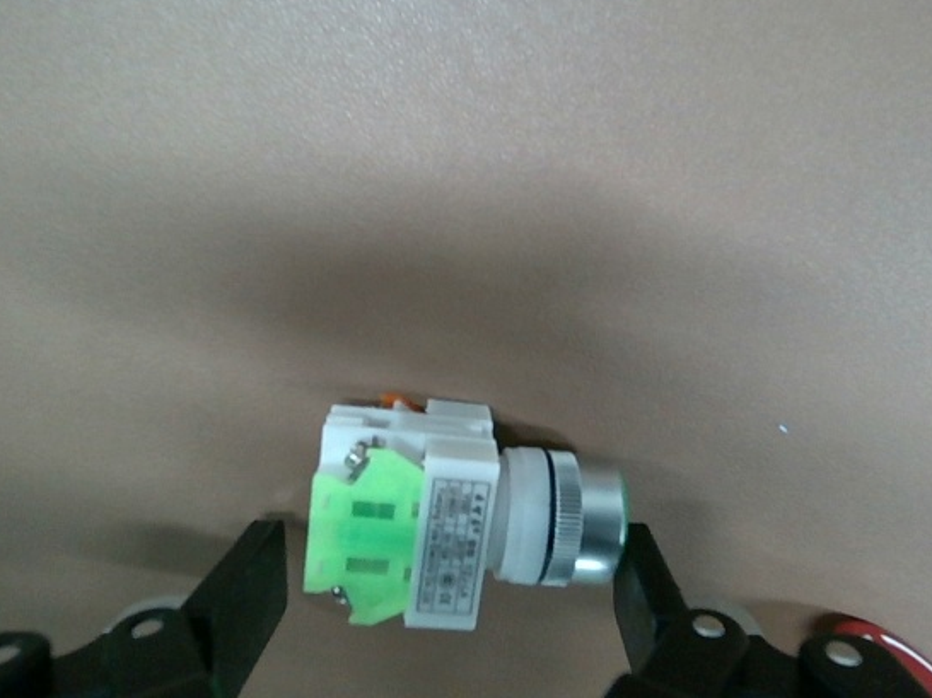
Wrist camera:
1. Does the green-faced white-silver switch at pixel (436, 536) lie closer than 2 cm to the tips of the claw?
no
